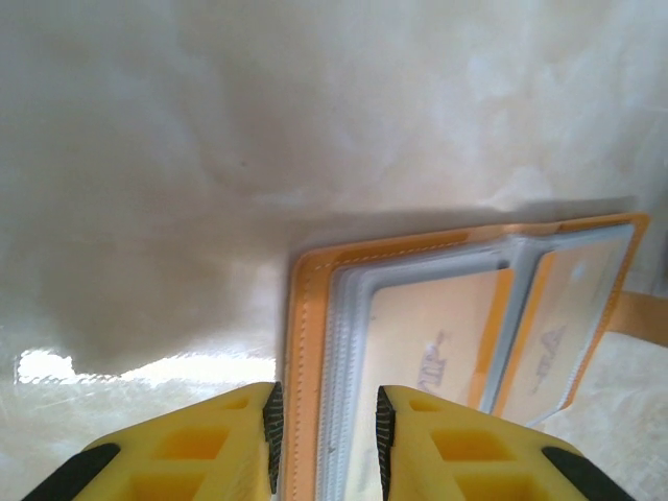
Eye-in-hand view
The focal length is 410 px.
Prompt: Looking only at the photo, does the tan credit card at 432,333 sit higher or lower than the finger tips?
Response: Higher.

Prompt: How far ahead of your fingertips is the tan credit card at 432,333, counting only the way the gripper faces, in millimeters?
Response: 31 mm.

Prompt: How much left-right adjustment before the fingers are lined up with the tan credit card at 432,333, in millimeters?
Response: 30 mm to the right.

